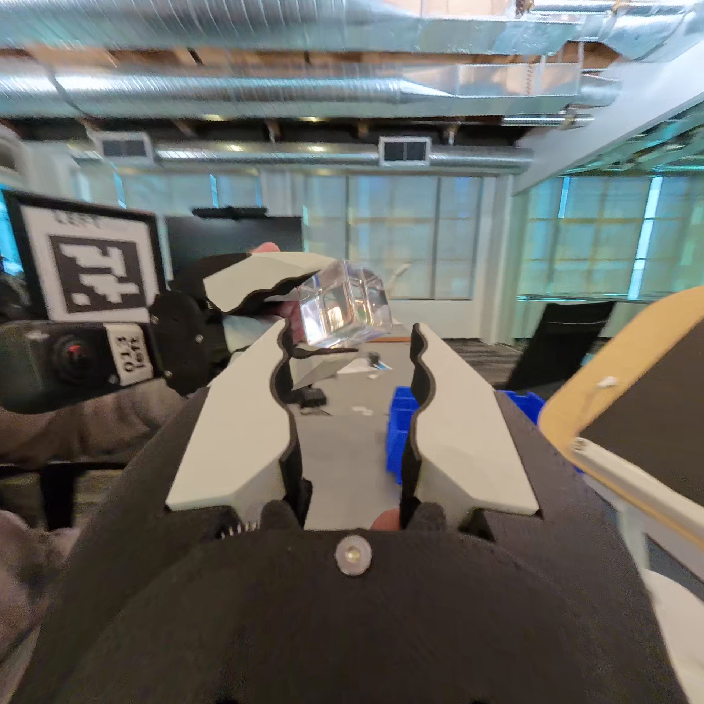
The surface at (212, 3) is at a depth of 194 centimetres.
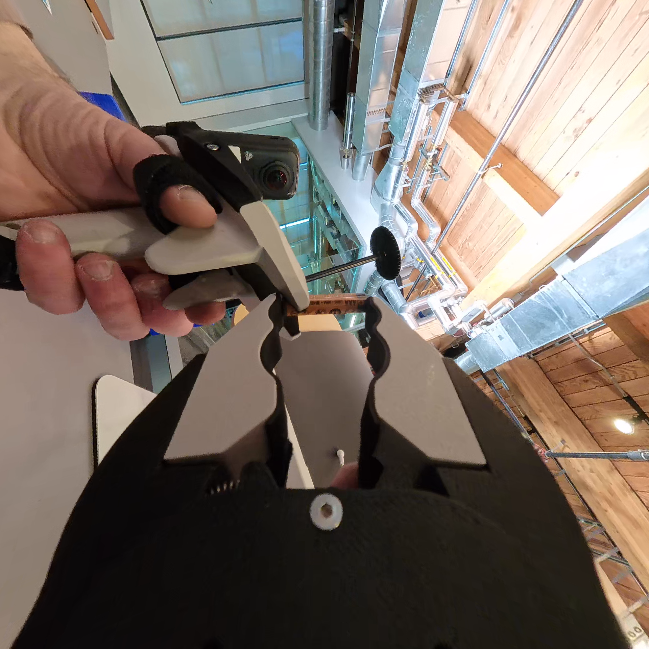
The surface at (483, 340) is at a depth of 240 centimetres.
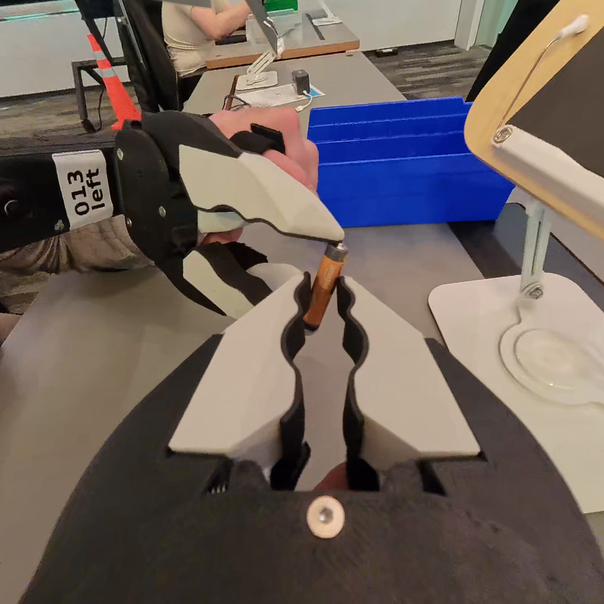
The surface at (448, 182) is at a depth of 38 centimetres.
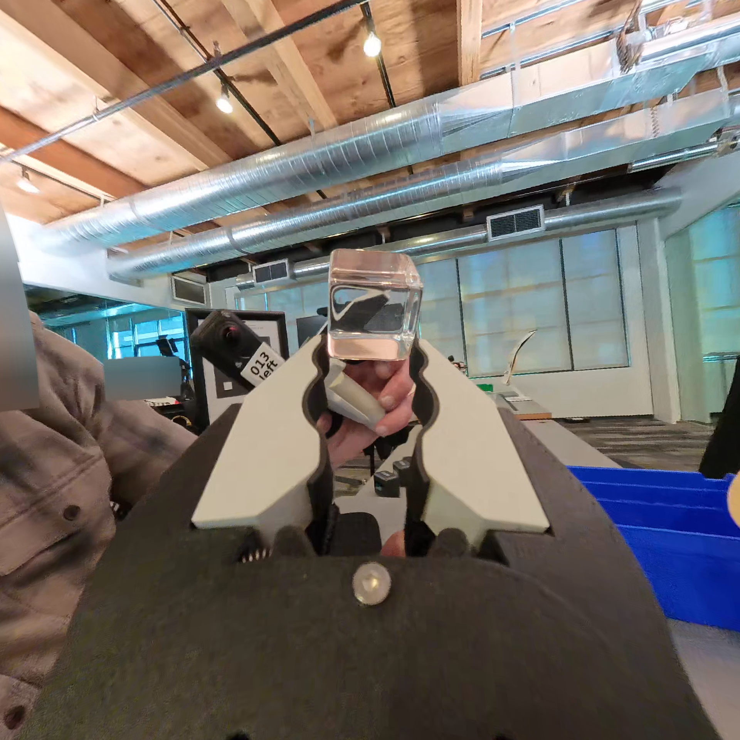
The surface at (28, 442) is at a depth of 28 centimetres.
